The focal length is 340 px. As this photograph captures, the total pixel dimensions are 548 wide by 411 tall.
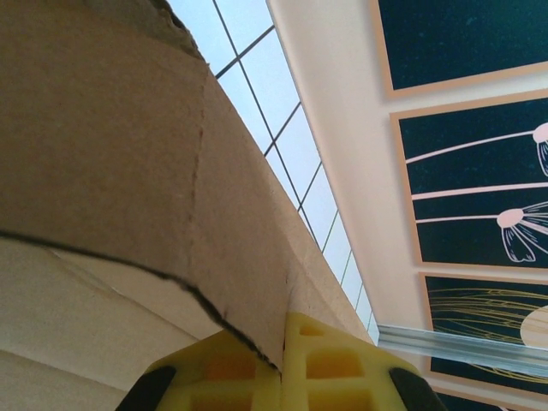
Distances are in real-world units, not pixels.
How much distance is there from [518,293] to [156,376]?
728mm

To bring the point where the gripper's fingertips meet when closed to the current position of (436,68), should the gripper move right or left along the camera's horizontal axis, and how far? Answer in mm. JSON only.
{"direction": "right", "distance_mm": 197}

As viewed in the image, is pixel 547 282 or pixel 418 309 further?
pixel 418 309

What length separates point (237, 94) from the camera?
336 mm

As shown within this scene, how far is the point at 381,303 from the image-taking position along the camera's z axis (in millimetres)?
780

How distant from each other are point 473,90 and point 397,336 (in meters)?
0.62

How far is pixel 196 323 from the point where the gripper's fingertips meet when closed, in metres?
0.19

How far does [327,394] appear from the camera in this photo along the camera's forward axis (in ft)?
0.19

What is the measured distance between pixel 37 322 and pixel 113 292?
44 millimetres

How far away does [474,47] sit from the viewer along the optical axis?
37.7cm

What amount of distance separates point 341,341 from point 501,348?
0.85 metres

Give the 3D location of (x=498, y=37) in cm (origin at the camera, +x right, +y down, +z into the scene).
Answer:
(24.5, -18.4, 36.2)

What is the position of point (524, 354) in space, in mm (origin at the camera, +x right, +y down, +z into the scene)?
(527, 308, 701)

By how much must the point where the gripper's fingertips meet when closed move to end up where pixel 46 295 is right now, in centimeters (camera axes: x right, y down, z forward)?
(-12.3, 1.4, 8.7)

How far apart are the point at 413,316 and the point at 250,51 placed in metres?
0.68

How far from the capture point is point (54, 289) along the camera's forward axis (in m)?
0.18

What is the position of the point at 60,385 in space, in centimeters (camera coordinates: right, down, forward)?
(-11.8, 9.9, 18.6)

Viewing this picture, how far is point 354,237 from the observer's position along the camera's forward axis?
2.117 feet

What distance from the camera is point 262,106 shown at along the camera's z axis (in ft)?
1.23

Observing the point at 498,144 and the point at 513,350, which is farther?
the point at 513,350

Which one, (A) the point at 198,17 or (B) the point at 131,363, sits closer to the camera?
(B) the point at 131,363

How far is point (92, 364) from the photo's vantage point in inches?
7.90

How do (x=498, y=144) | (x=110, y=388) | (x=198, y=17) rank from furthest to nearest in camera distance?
(x=498, y=144) → (x=198, y=17) → (x=110, y=388)

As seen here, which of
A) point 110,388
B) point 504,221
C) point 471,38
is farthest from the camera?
point 504,221

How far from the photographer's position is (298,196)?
1.467ft

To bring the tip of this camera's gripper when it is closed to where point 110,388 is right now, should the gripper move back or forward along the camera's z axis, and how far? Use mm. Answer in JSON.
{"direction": "forward", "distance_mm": 116}

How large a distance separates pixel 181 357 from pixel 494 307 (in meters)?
0.76
